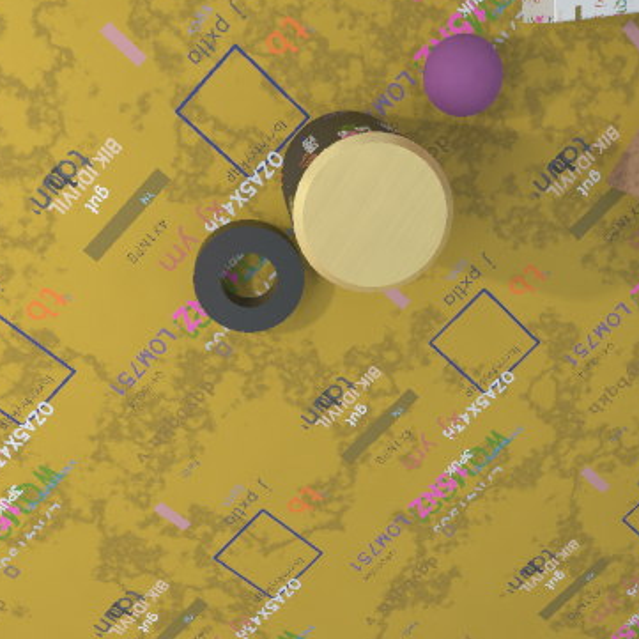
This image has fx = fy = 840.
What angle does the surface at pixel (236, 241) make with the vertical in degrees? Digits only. 90
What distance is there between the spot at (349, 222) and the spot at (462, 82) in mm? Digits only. 111
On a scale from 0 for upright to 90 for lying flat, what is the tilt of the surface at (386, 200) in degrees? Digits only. 90
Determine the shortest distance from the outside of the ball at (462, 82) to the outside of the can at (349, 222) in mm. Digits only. 25
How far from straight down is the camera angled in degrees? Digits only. 20
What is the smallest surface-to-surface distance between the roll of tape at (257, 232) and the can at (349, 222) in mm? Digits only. 11
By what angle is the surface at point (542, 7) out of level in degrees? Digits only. 90
